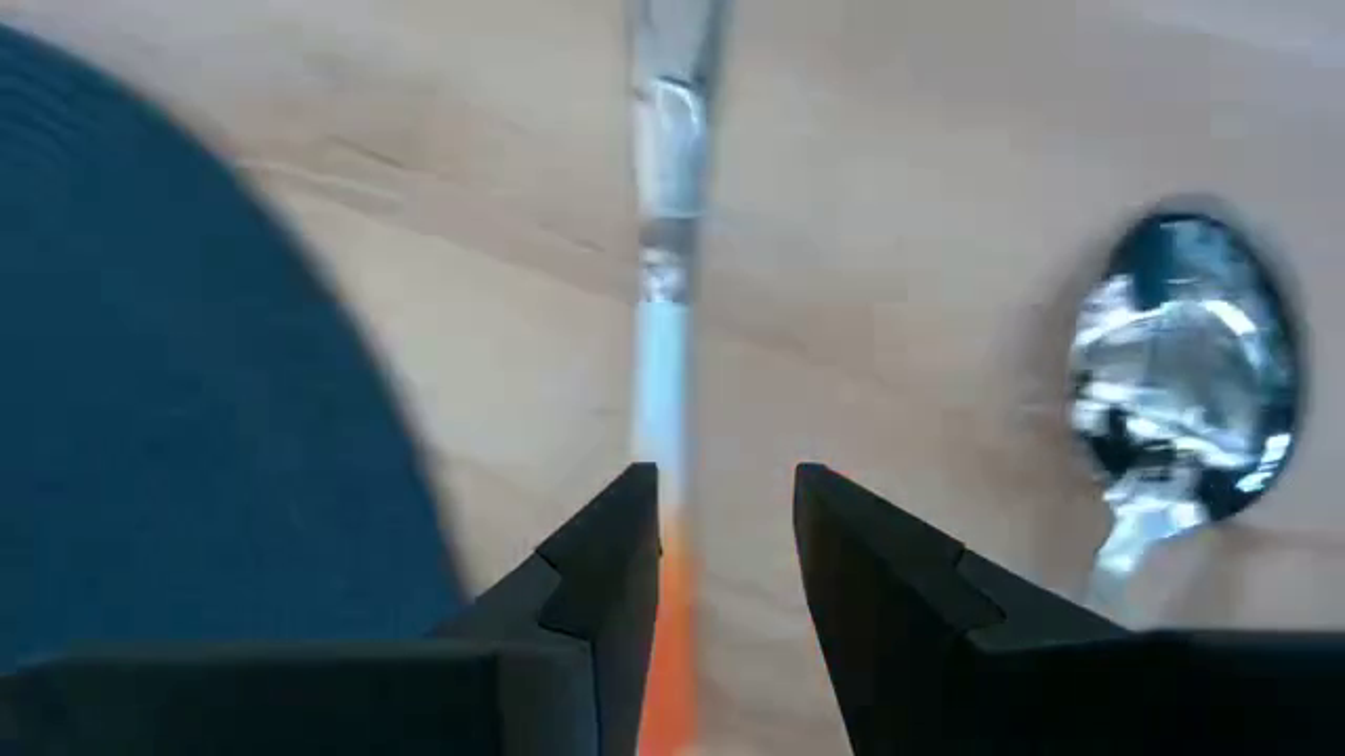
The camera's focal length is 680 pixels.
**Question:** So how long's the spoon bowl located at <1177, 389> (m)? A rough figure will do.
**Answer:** 0.06 m

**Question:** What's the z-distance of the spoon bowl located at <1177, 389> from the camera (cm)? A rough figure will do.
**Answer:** 13 cm

